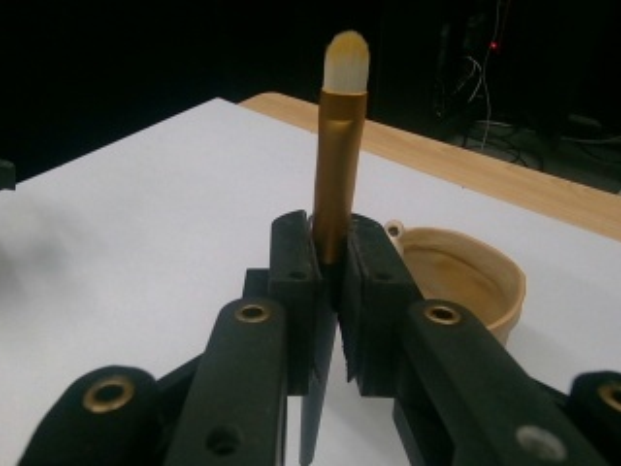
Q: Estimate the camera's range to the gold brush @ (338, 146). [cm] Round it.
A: 9cm
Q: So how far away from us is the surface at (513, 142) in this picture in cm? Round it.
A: 181cm
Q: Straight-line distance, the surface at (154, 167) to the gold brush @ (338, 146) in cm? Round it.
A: 44cm
